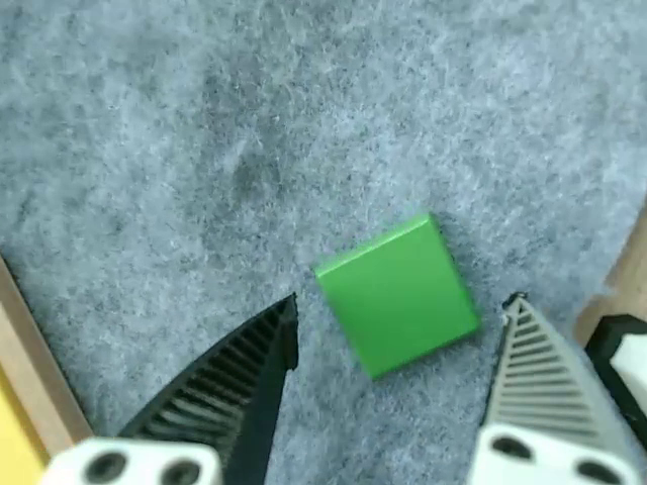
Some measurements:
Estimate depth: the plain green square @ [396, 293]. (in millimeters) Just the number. 126
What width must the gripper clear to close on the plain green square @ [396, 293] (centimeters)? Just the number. 3.5
